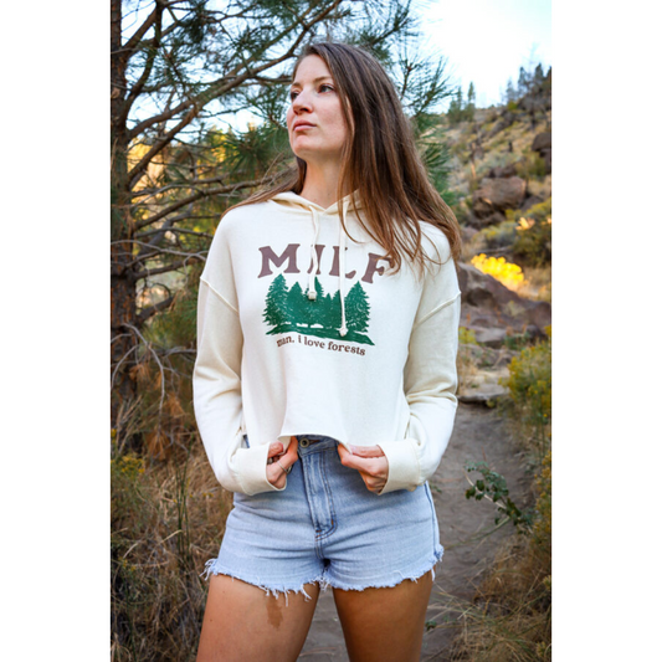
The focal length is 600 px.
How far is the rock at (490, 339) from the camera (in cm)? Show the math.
Endpoints: (474, 335), (506, 335)
Actual size ≈ 37.9 cm
Size in the image = 506 - 474 = 32 px
Distance from the camera = focal length * actual size / size in the image = 600 * 37.9 / 32 = 710.6 cm
